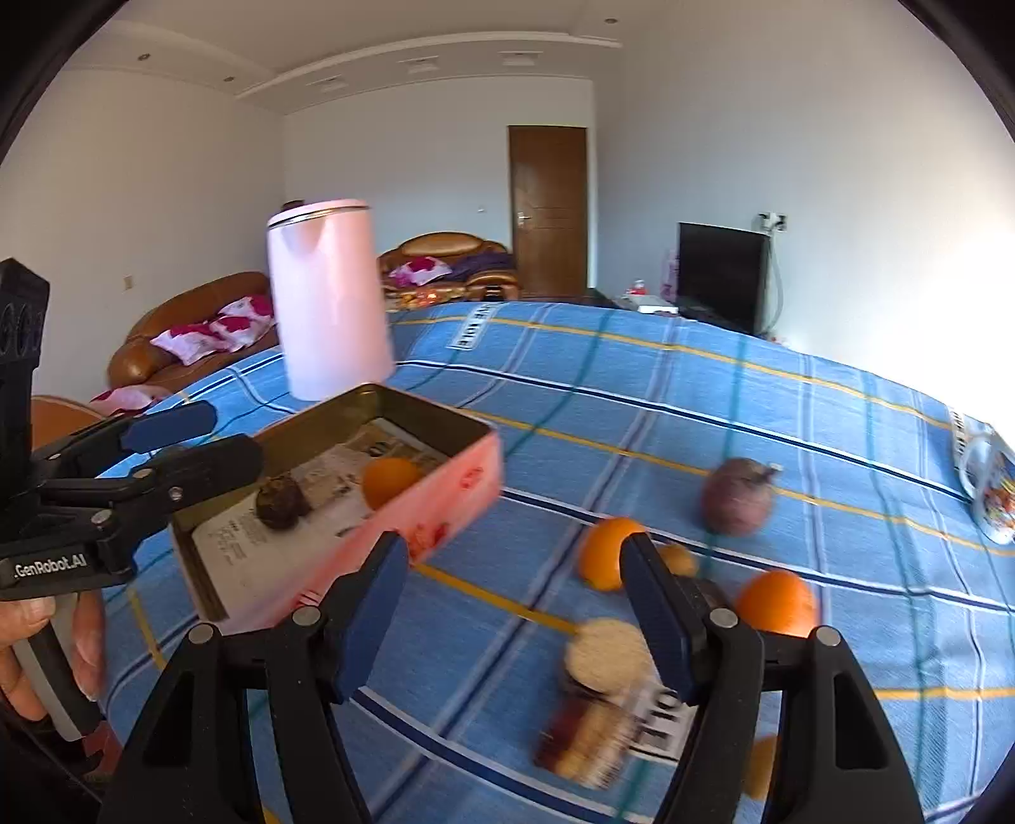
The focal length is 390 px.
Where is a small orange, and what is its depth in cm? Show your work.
Pixel: (386, 476)
Edges: (362, 494), (409, 460)
Apparent size = √((409 − 362)² + (494 − 460)²) = 58 px
True size ≈ 3.7 cm
Distance from the camera = focal length × true size ÷ apparent size = 390 × 3.7 ÷ 58 = 24.9 cm
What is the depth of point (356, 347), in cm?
39.5
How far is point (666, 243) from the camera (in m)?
2.330
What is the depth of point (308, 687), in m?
0.051
